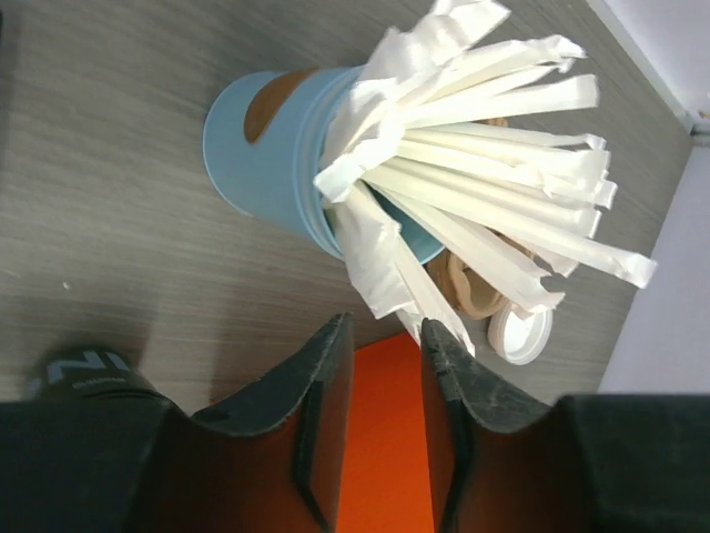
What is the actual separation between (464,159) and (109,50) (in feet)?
0.715

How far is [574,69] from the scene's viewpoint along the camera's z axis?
53.6cm

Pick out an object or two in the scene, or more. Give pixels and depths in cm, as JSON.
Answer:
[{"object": "light-blue cup", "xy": [266, 154], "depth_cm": 25.1}]

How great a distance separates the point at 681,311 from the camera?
0.761 m

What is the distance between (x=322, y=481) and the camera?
3.41 inches

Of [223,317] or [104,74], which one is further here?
[223,317]

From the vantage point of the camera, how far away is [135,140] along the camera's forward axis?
313 mm

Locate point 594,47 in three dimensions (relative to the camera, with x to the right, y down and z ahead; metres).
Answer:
(0.283, -0.260, 0.544)

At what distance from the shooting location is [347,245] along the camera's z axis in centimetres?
18.1

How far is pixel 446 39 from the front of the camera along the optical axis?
15.8 cm

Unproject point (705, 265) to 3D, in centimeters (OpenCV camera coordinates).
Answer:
(58.2, -0.1, 74.8)

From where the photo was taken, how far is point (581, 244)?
0.734ft

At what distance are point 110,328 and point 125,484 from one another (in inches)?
13.38

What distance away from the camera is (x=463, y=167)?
0.252 m

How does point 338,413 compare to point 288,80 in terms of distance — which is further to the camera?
point 288,80

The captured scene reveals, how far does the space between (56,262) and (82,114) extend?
3.58 inches

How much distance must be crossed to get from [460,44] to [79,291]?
279mm

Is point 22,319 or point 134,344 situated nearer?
point 22,319
